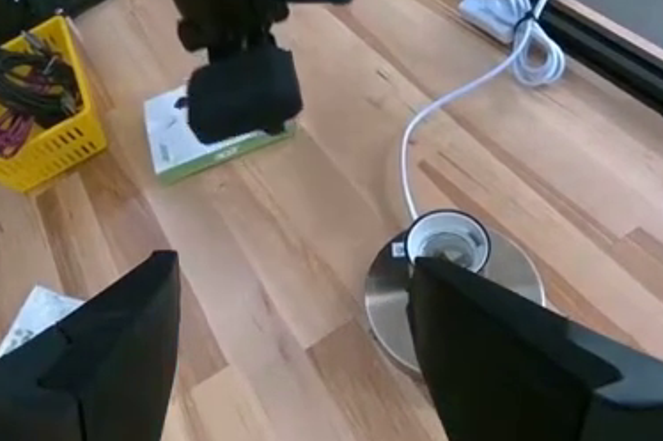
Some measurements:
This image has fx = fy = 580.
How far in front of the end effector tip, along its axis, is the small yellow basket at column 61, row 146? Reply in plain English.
365mm along the approach axis.

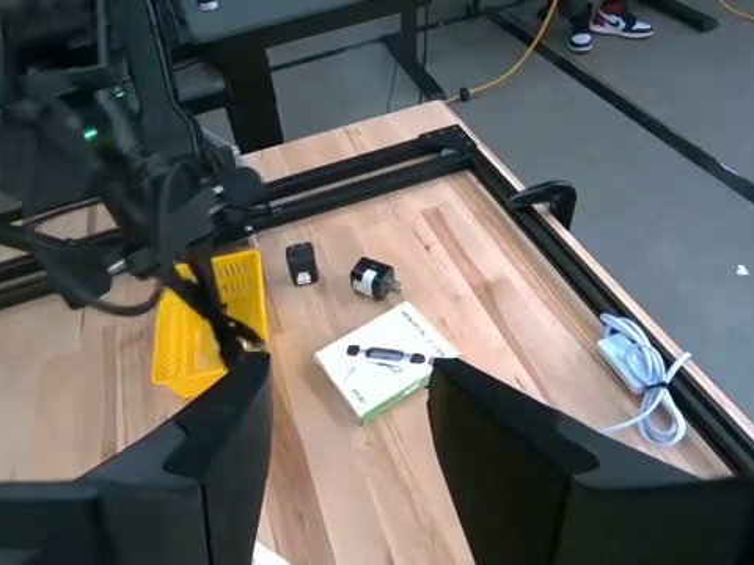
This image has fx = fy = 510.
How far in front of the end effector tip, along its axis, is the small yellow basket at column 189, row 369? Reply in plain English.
368mm along the approach axis.

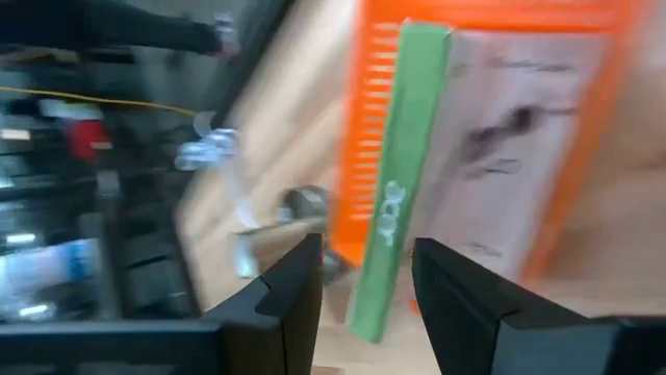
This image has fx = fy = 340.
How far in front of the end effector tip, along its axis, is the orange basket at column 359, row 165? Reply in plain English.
98mm along the approach axis.

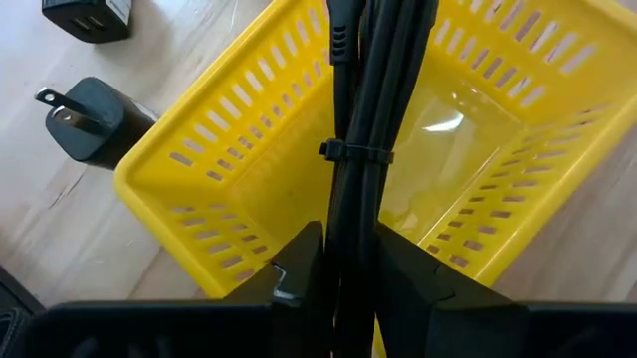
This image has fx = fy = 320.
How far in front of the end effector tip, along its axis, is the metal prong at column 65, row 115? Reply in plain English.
40mm along the approach axis.

